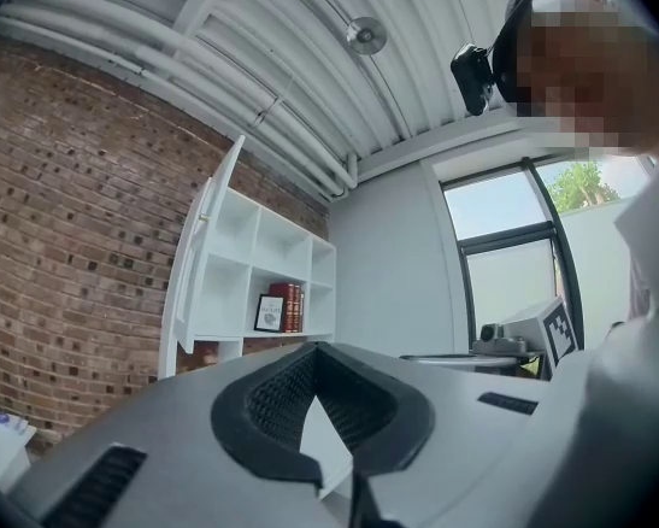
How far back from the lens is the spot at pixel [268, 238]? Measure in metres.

Approximately 1.159 m.

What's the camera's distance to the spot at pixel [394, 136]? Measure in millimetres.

Maybe 1422 mm.

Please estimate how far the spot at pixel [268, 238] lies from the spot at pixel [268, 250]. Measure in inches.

The distance is about 3.3 in.

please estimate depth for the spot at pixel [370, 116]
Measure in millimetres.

Roughly 1234 mm from the viewpoint.

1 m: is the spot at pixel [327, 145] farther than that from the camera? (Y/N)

Y

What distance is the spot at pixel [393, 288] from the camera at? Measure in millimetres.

Somewhere near 1357 mm.

